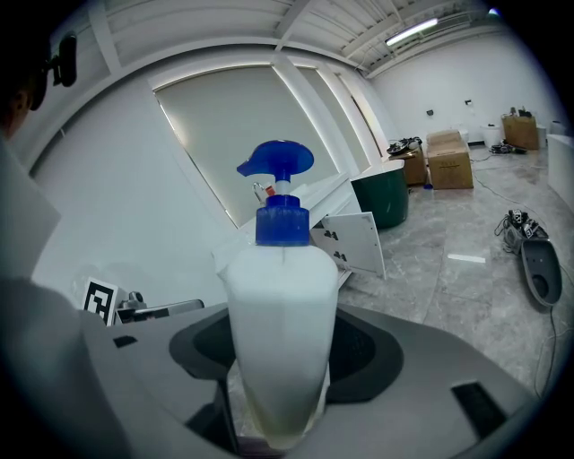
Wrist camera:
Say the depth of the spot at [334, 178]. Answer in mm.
826 millimeters

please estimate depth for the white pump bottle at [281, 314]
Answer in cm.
5.6 centimeters

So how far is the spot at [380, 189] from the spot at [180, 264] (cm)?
168.9 centimeters

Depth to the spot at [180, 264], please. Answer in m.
0.804 meters

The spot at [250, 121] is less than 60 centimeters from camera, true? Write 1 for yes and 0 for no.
0

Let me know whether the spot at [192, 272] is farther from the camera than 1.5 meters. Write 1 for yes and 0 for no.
0

